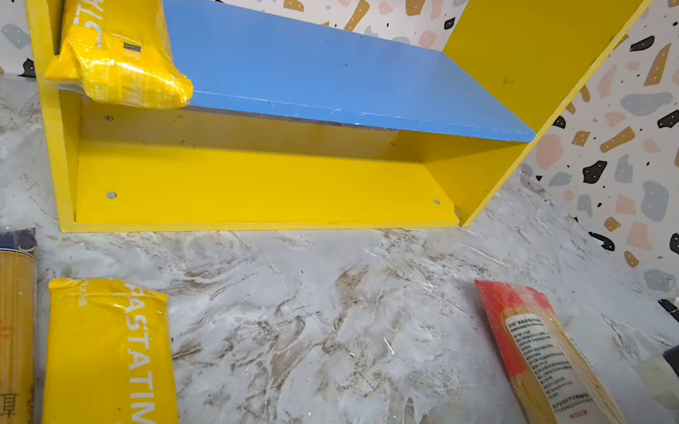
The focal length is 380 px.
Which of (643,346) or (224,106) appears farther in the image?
(643,346)

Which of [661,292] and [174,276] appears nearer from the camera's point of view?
[174,276]

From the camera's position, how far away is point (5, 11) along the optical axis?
0.41 meters

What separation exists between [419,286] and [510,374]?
11.6cm

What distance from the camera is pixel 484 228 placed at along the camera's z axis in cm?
59.9

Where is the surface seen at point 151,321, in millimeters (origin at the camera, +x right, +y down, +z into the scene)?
(-143, 78, 267)

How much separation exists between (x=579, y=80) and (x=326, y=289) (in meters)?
0.34

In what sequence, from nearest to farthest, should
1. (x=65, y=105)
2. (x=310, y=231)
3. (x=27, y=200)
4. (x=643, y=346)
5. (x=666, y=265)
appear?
(x=65, y=105), (x=27, y=200), (x=310, y=231), (x=643, y=346), (x=666, y=265)

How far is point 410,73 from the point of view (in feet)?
1.61

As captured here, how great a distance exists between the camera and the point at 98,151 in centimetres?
38.0

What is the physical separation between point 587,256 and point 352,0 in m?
0.51

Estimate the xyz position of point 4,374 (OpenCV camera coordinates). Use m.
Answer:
(-0.207, 0.094, 0.201)

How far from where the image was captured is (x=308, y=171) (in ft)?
1.66

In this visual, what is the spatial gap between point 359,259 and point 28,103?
42.2cm

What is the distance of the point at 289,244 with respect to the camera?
0.41 m

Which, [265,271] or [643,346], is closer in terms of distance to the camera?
[265,271]

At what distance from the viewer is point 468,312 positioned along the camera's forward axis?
45.6 centimetres

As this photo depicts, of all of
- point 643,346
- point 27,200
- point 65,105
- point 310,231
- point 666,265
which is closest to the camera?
point 65,105

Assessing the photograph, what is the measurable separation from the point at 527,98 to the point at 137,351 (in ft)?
1.61

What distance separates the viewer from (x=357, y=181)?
53.4 cm

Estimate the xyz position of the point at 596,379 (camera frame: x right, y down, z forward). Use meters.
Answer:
(0.227, 0.143, 0.382)

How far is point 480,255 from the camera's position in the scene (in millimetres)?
544

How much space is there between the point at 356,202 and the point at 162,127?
0.26m
